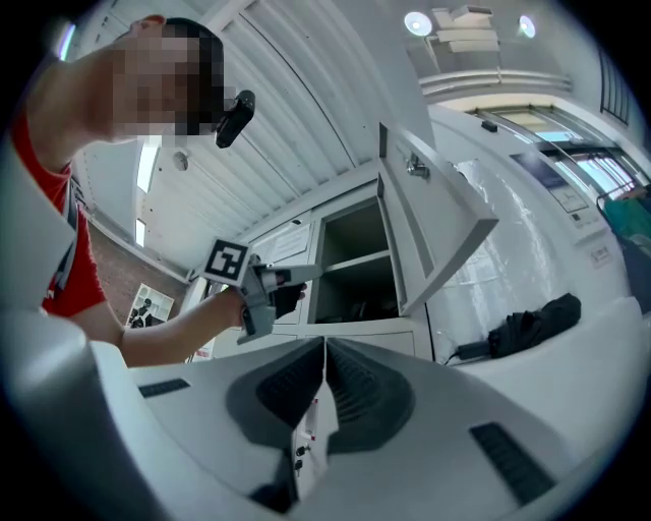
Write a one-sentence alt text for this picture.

A person in red holds out a gripper with a black-and-white square marker in a white room, seen through a fisheye lens.

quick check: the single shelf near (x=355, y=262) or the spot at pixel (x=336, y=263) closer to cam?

The single shelf near (x=355, y=262)

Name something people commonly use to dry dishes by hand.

A tea towel

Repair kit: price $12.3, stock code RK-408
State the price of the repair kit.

The repair kit costs $12.3.

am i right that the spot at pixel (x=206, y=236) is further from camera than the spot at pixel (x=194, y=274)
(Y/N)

N

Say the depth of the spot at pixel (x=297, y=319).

Approx. 425 millimeters

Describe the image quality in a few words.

Wide fisheye view, dark corners, face pixelated

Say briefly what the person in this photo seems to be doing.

Using a hand-held gripper near a cabinet

